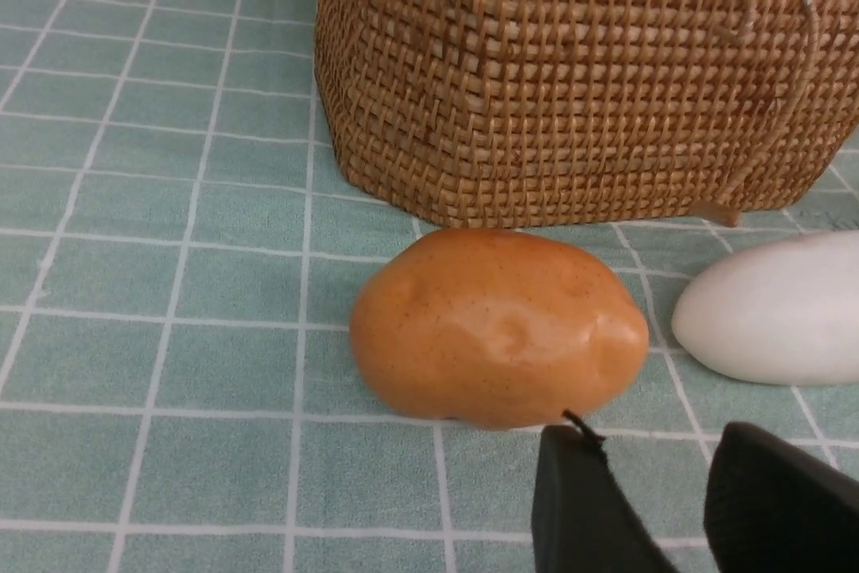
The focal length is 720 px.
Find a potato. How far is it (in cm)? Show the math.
Pixel: (496, 326)
Endpoints: (354, 307), (647, 353)
Size in pixels = sqrt((647 - 354)^2 + (353 - 307)^2) = 297 px
Actual size ≈ 9.2 cm
Depth = focal length * actual size / size in pixels = 720 * 9.2 / 297 = 22.3 cm
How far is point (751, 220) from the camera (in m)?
0.351
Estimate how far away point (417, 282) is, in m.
0.216
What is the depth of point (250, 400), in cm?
24.5
